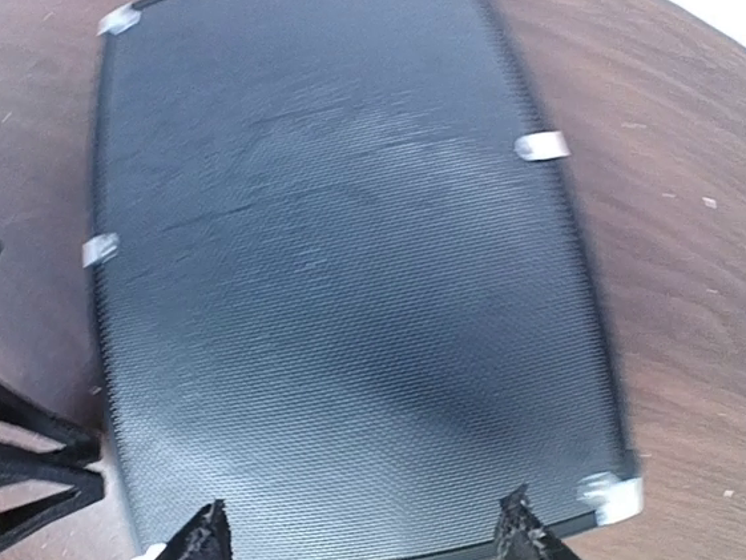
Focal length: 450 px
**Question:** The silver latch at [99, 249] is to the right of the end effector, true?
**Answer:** No

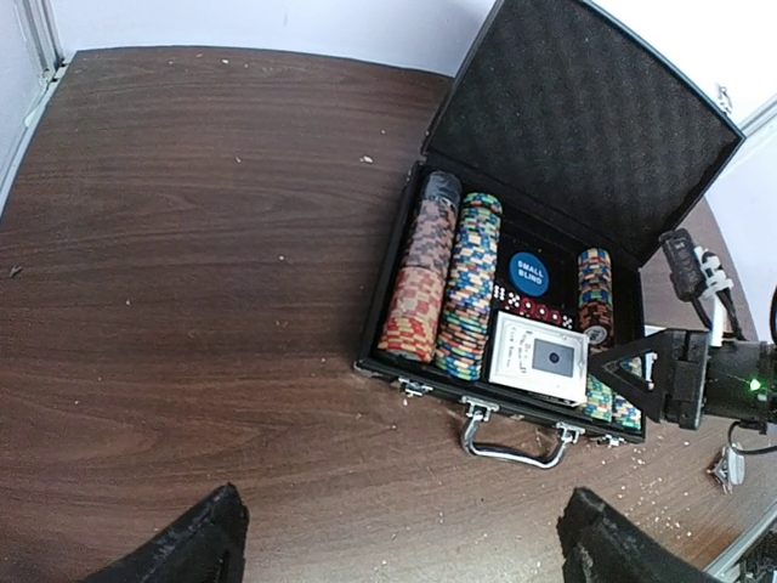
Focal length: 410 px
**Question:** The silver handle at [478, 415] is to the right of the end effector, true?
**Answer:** Yes

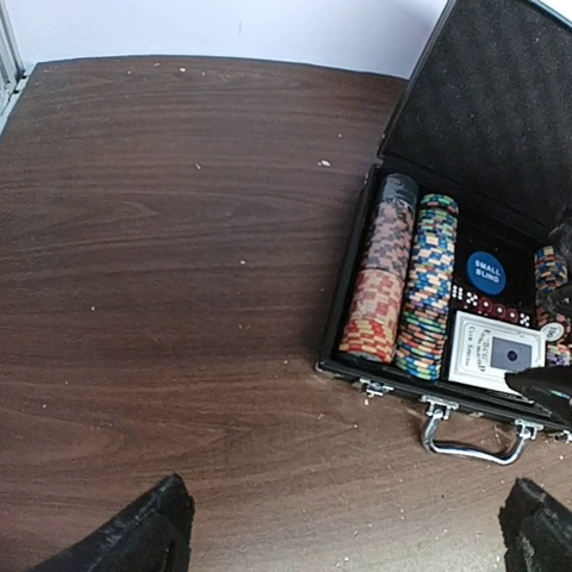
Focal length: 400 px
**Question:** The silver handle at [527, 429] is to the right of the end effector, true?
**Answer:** Yes

